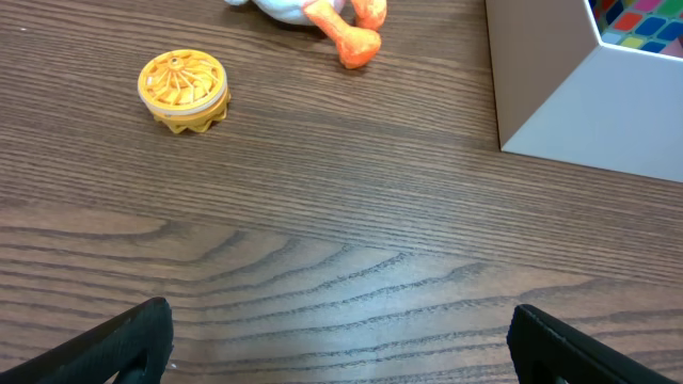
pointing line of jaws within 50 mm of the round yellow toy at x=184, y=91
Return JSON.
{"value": false}
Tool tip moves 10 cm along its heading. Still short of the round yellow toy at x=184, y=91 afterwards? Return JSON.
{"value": true}
